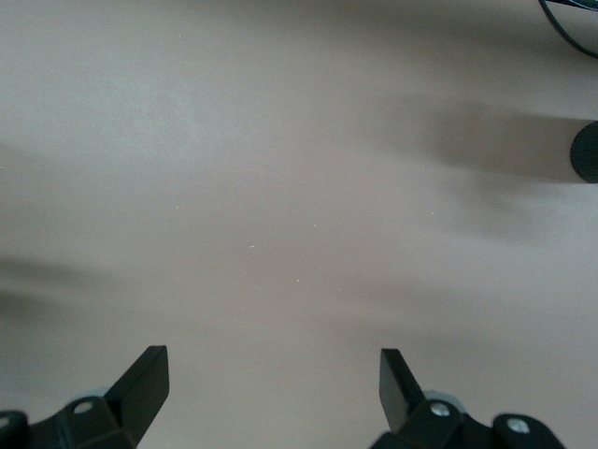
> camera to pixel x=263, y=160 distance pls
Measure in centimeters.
approximately 55.3 centimetres
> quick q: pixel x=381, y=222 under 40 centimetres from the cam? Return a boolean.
false
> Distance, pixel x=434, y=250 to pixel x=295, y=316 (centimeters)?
approximately 24.3 centimetres
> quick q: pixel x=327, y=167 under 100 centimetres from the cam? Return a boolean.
true
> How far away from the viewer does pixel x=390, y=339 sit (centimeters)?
approximately 58.4 centimetres
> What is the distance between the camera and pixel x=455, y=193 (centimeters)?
approximately 55.8 centimetres
